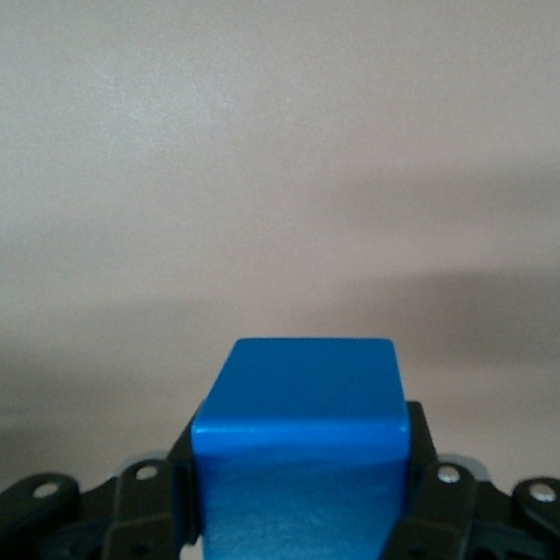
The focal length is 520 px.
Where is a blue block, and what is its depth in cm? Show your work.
Position in the image: (300, 427)
Endpoints: (193, 449), (408, 449)
Span in pixels = 408 − 193 = 215 px
Real span ≈ 5.1 cm
Distance = focal length × real span ÷ span in pixels = 520 × 5.1 ÷ 215 = 12.3 cm
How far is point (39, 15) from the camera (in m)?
0.286
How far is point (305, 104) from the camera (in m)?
0.291
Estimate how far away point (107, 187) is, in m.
0.304
